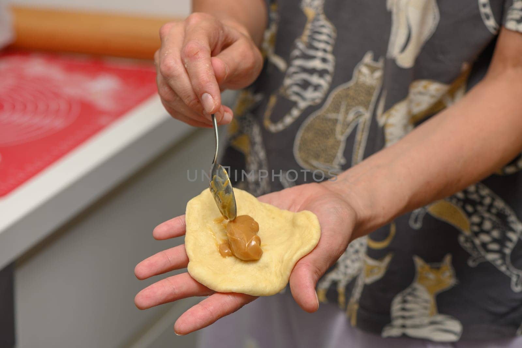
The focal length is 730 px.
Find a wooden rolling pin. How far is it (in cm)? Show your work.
Location: (86, 33)
Endpoints: (14, 26), (158, 37)
Size in pixels = √((158 - 14)² + (37 - 26)²) = 144 px
True size ≈ 17.0 cm
Depth = focal length · true size / size in pixels = 730 · 17.0 / 144 = 86.2 cm
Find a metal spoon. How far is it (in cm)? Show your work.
Location: (221, 183)
Endpoints: (212, 115), (228, 219)
Size in pixels = √((228 - 212)² + (219 - 115)²) = 105 px
True size ≈ 7.5 cm
Depth = focal length · true size / size in pixels = 730 · 7.5 / 105 = 52.1 cm
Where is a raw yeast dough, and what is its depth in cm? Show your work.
Location: (272, 235)
Endpoints: (185, 245), (316, 244)
Size in pixels = √((316 - 185)² + (245 - 244)²) = 131 px
True size ≈ 9.3 cm
Depth = focal length · true size / size in pixels = 730 · 9.3 / 131 = 51.8 cm
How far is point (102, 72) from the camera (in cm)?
85.6
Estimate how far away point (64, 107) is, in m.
0.763
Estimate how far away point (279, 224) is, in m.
0.547
